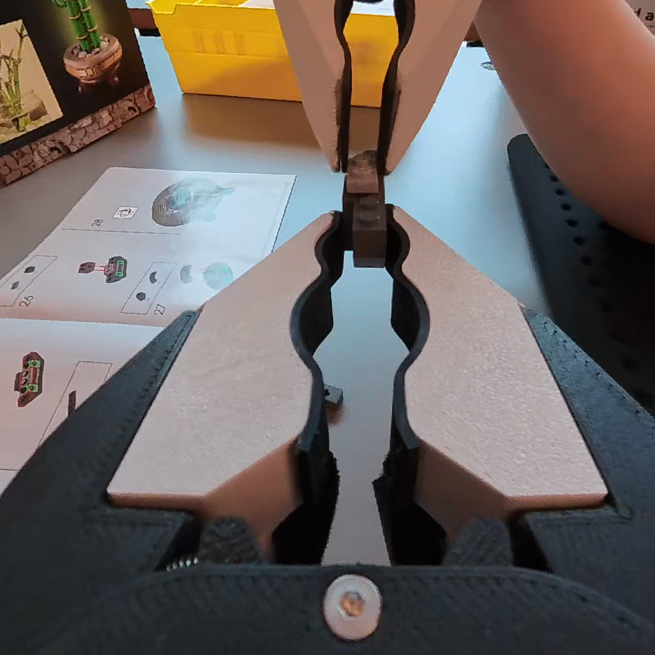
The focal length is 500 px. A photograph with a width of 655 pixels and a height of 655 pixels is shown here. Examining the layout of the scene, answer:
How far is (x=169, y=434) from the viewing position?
0.254 feet

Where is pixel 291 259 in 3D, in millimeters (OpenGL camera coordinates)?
(-7, 16, -110)

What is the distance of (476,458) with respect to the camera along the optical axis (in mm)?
70

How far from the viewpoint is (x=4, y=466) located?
270 millimetres

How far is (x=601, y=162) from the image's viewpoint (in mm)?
282

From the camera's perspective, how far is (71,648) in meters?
0.055

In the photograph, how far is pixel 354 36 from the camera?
18.77 inches

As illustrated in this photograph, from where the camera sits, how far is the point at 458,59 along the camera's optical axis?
63.5cm

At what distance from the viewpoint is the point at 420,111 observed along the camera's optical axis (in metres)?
0.124

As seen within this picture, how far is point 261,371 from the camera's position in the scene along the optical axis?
8.5 centimetres

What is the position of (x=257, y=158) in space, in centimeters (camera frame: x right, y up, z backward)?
(-6.5, 16.8, -47.1)

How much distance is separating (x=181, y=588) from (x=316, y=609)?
14 mm

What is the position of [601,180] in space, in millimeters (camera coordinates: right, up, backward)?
(175, 95, -292)
